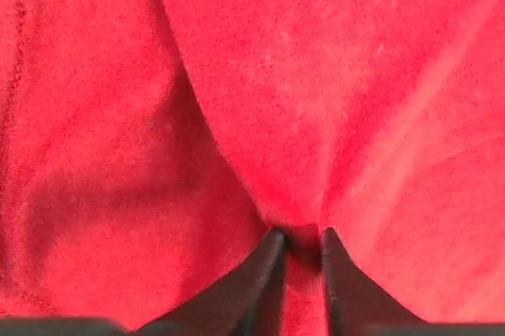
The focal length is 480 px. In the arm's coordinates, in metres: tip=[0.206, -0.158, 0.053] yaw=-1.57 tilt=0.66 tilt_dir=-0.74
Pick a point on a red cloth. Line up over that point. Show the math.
Red cloth: at (178, 66)
Spot straight below the gripper: (273, 209)
Offset right in the picture ≈ -0.024 m
Offset up in the picture ≈ 0.049 m
Picture right, in the arm's axes = (cos(yaw), sin(yaw)) = (cos(-1.57), sin(-1.57)) = (0.001, -1.000)
Picture up, in the arm's axes = (-sin(yaw), cos(yaw)) = (1.000, 0.001)
Move = offset right × picture right + offset up × picture up = -0.024 × (0.001, -1.000) + 0.049 × (1.000, 0.001) = (0.049, 0.024) m
New position = tip + move = (0.206, -0.158) + (0.049, 0.024) = (0.255, -0.134) m
Distance to move = √(0.049² + 0.024²) = 0.055 m
Already lined up (within 0.02 m)? 0.055 ≥ 0.02, so no
